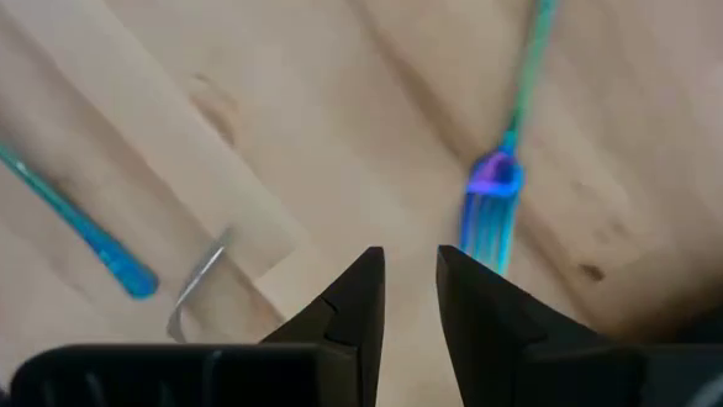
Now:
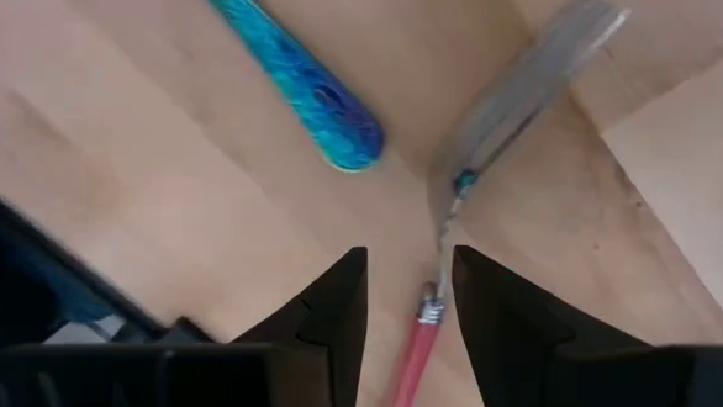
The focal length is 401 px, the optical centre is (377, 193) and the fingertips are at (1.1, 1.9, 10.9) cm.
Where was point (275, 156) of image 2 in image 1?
[101, 288]
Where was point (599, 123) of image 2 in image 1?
[251, 276]
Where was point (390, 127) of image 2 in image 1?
[160, 277]
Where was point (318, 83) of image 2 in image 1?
[121, 256]
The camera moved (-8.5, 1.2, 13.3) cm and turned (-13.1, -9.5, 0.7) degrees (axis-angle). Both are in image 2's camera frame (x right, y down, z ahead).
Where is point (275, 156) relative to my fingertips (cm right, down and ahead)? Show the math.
Same point in image 1: (101, 288)
Lens distortion: small
With the camera's turn undone = (101, 288) rotated by (13.1, 9.5, -0.7) degrees = (196, 193)
Parallax in x = 196 - 275 = -79 px
Pixels from centre = 196 - 377 = -181 px
Depth = (focal length × move right - pixels from centre × move ahead) / parallax = (401 × (-8.5) - (-181) × 13.3) / (-79) = (-3408.5 - (-2407.3)) / (-79) = -1001.2 / (-79) = 12.7 cm
Right of the camera = (x - centre x) × depth / focal length = (275 - 377) × 12.7 / 401 = -3.2 cm
Down from the camera = (y - centre y) × depth / focal length = (156 - 193) × 12.7 / 401 = -1.2 cm
Offset = (right, down, depth) - fingertips = (-3.2, -1.2, 12.7) - (1.1, 1.9, 10.9) = (-4.3, -3.1, 1.8) cm
Is that point where the fingertips would close? no
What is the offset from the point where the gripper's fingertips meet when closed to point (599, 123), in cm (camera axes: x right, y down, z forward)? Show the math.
Same point in image 1: (251, 276)
Lens distortion: small
With the camera's turn undone = (251, 276) rotated by (13.1, 9.5, -0.7) degrees = (323, 183)
Parallax in x = 323 - 599 = -276 px
Pixels from centre = 323 - 377 = -54 px
Depth = (focal length × move right - pixels from centre × move ahead) / parallax = (401 × (-8.5) - (-54) × 13.3) / (-276) = (-3408.5 - (-718.2)) / (-276) = -2690.3 / (-276) = 9.7 cm
Right of the camera = (x - centre x) × depth / focal length = (599 - 377) × 9.7 / 401 = 5.4 cm
Down from the camera = (y - centre y) × depth / focal length = (123 - 193) × 9.7 / 401 = -1.7 cm
Offset = (right, down, depth) - fingertips = (5.4, -1.7, 9.7) - (1.1, 1.9, 10.9) = (4.3, -3.6, -1.2) cm
Is that point where the fingertips would close? no
